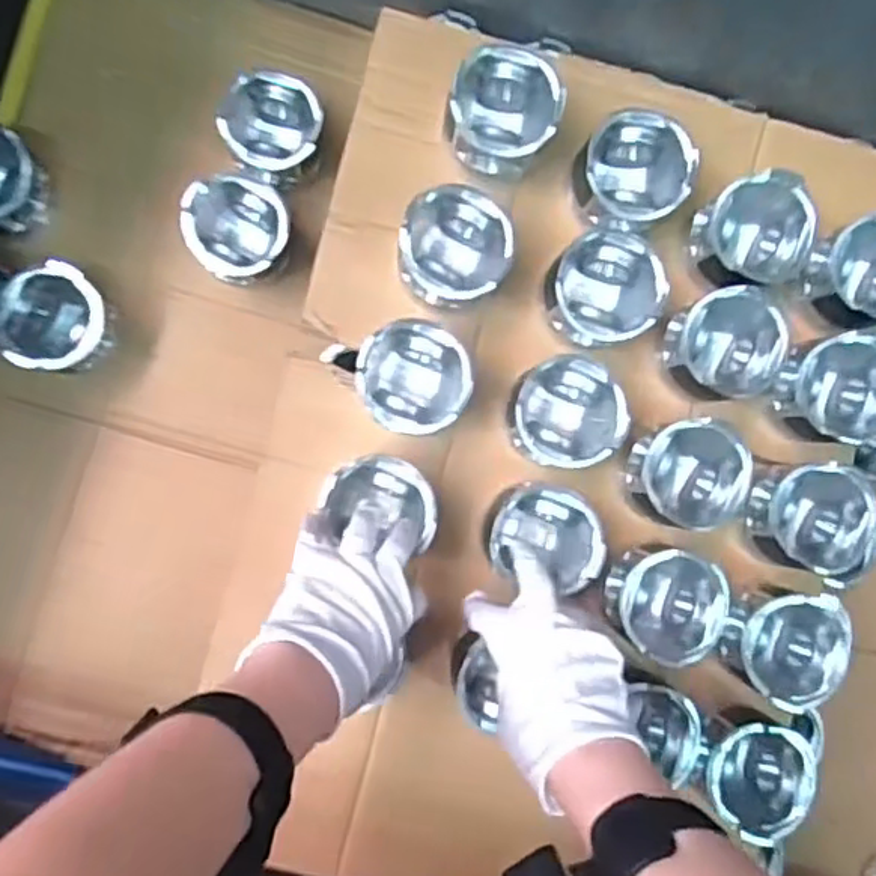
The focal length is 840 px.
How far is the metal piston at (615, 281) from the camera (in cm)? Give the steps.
Opposite edges: (545, 288), (669, 288)
Real span ≈ 9.6 cm
Span in pixels = 669 - 545 = 124 px
Distance = focal length × real span / span in pixels = 840 × 9.6 / 124 = 65.0 cm
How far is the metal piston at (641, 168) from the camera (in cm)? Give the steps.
Opposite edges: (639, 108), (639, 227)
Real span ≈ 9.2 cm
Span in pixels = 227 - 108 = 119 px
Distance = focal length × real span / span in pixels = 840 × 9.2 / 119 = 64.9 cm
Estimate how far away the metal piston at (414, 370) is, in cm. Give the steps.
Opposite edges: (354, 377), (473, 378)
Real span ≈ 9.0 cm
Span in pixels = √((473 - 354)² + (378 - 377)²) = 119 px
Distance = focal length × real span / span in pixels = 840 × 9.0 / 119 = 63.5 cm
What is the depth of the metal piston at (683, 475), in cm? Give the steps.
Opposite edges: (626, 474), (753, 474)
Real span ≈ 9.9 cm
Span in pixels = 753 - 626 = 127 px
Distance = focal length × real span / span in pixels = 840 × 9.9 / 127 = 65.5 cm
